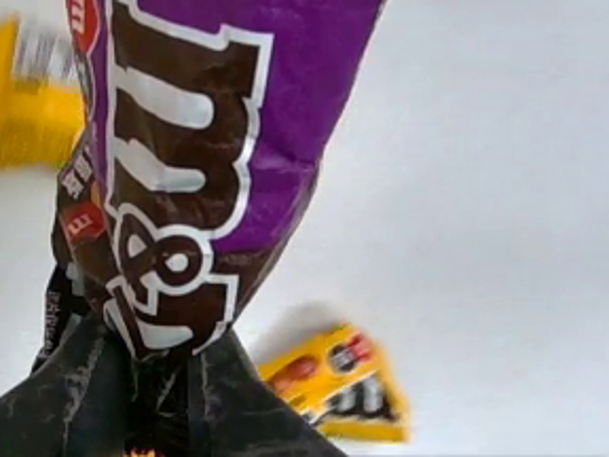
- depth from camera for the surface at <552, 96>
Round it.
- 0.43 m
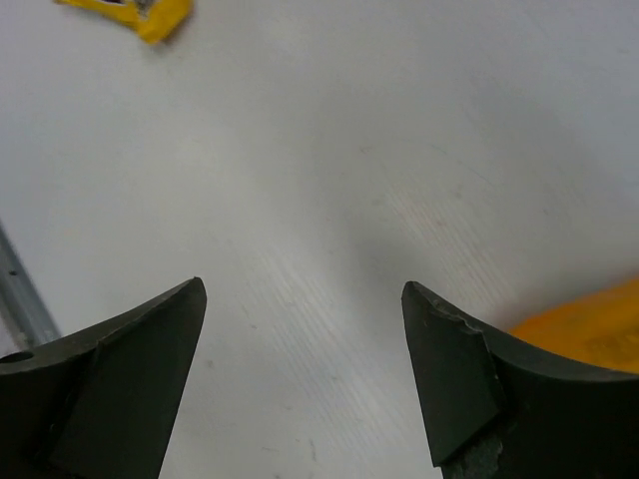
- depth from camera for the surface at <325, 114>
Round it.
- 0.29 m
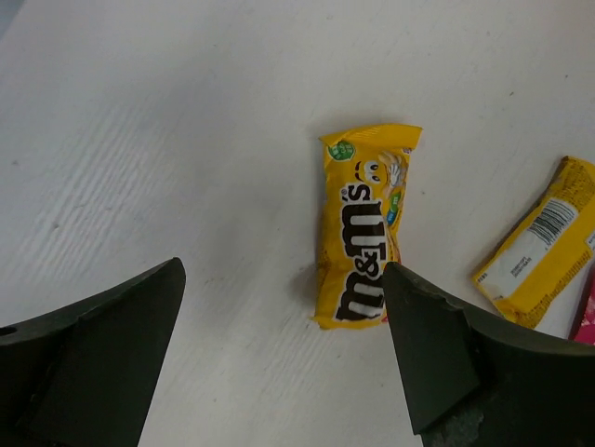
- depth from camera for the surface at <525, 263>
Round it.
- 0.24 m
